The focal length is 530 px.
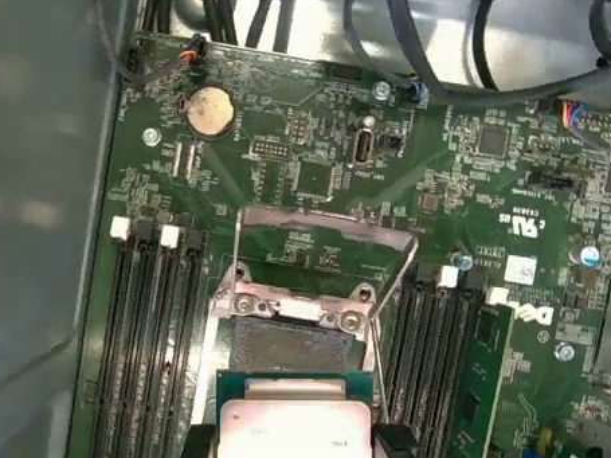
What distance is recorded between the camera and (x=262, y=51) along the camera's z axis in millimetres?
229

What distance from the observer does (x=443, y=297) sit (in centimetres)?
23.4

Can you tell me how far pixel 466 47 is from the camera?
0.248 metres

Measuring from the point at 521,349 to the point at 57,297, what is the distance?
0.652ft

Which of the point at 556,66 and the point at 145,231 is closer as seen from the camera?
the point at 145,231

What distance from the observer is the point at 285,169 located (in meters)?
0.232

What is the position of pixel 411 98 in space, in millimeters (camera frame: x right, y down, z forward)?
(43, -53, 222)

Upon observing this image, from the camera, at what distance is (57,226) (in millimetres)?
185

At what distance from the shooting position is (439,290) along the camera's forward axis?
0.233 metres

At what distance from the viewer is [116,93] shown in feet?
0.731

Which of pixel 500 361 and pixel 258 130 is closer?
pixel 500 361

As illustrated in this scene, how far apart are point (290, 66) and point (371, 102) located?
0.038 metres

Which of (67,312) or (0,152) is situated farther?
(67,312)

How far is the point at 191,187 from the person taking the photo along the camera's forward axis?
0.752 ft

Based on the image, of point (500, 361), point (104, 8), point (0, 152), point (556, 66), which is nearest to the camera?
point (0, 152)

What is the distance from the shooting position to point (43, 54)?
0.149 meters

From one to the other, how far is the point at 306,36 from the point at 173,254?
0.116 metres

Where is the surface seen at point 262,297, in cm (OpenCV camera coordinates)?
(-1.8, 2.9, 22.4)

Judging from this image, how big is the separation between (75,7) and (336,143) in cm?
11.5

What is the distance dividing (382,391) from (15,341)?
15.0 centimetres

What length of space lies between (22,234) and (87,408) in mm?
106

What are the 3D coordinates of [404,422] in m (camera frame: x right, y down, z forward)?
(0.044, 0.086, 0.238)

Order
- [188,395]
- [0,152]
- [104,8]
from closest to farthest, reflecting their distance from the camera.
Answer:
1. [0,152]
2. [104,8]
3. [188,395]
